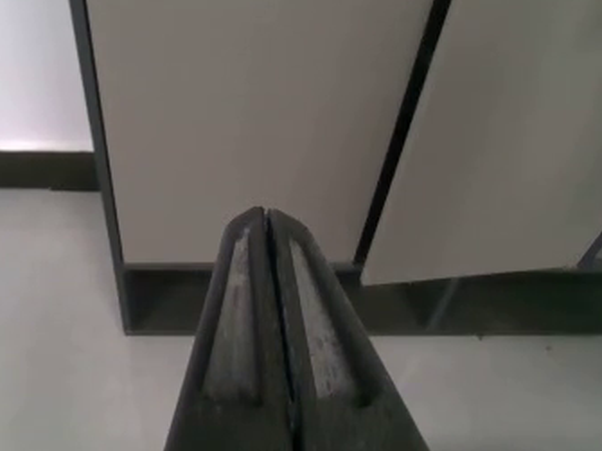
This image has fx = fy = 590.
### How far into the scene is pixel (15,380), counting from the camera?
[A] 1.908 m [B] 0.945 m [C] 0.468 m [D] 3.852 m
C

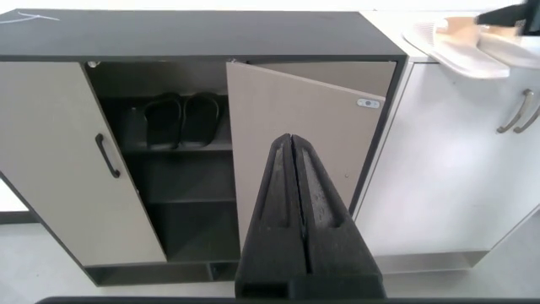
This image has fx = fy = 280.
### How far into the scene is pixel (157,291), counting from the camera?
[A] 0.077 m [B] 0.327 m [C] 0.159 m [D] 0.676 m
D

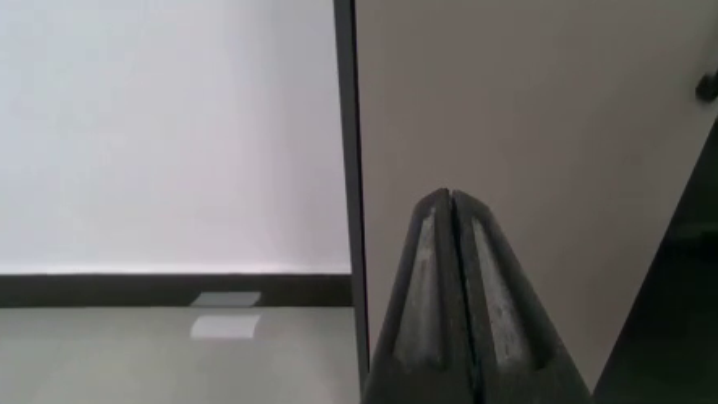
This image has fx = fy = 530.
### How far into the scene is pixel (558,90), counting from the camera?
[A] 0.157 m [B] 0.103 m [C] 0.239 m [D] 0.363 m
C

